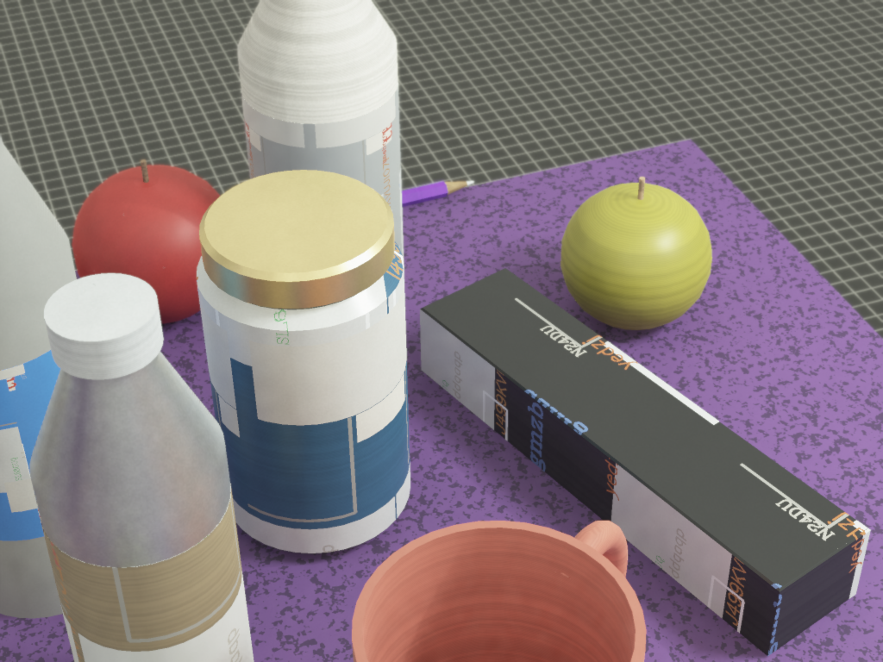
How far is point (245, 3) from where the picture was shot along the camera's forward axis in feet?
7.97

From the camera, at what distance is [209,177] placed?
2036mm

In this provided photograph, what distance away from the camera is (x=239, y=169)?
6.727 ft

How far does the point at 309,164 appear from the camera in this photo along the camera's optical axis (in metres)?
0.64

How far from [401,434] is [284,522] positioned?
0.05 m

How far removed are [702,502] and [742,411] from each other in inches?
3.95

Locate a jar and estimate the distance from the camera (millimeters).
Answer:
(308, 357), 519 millimeters

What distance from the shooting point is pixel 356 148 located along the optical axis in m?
0.64

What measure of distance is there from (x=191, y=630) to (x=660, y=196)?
11.92 inches

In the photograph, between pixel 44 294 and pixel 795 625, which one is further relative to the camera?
pixel 795 625

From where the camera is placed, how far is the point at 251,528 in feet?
1.91

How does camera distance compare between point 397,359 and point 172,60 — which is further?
point 172,60

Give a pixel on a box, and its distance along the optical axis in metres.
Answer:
[646, 459], 0.573 metres

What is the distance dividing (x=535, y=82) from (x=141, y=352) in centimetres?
186.0

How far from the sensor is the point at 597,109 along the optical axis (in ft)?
7.10

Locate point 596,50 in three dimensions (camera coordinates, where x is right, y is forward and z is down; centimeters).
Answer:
(22.9, 229.7, -41.5)

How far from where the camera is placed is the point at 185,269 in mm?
659

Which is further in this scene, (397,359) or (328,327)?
(397,359)

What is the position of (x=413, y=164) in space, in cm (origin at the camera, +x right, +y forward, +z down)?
(-3.7, 205.6, -22.1)
